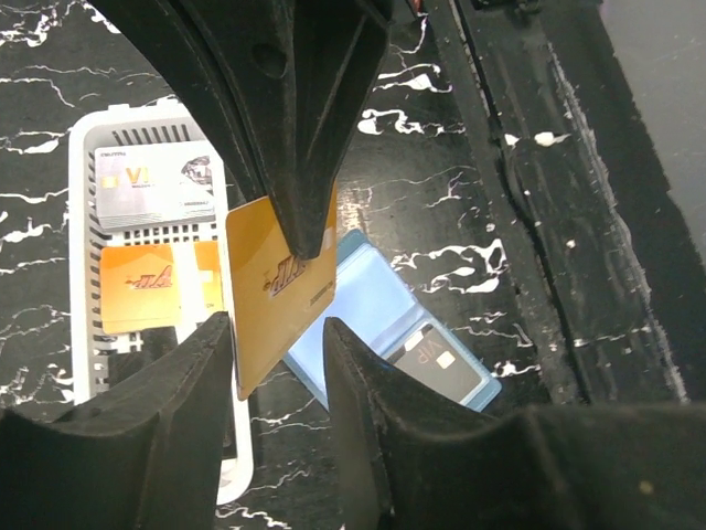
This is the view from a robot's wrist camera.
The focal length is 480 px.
Relative to the gripper, how far over to the left or right is the white basket at (121, 126)? Round it. Tell me briefly.
12 cm to the left or so.

Along the direction of approach, how far does the white basket at (121, 126) lie ahead of the tips? Round it. Tell me briefly.
Still 22 cm.

Advance the TCP 0.7 cm along its approach direction: would it remain short of the credit card at (280, 286)? Answer yes or no.
yes

